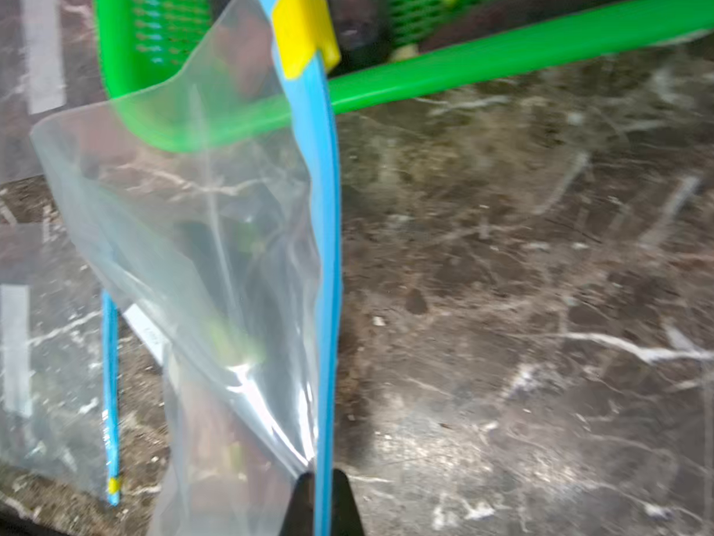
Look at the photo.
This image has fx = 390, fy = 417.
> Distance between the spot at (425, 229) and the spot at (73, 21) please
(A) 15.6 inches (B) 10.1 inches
(A) 15.6 inches
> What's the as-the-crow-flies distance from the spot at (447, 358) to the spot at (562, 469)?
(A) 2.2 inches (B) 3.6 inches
(B) 3.6 inches
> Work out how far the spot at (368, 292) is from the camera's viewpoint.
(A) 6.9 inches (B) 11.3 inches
(B) 11.3 inches
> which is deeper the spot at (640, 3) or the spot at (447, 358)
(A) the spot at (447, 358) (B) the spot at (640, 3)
(A) the spot at (447, 358)
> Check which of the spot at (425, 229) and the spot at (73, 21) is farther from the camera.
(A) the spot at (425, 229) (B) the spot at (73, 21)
(B) the spot at (73, 21)
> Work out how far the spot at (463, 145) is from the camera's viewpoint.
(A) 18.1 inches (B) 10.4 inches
(B) 10.4 inches
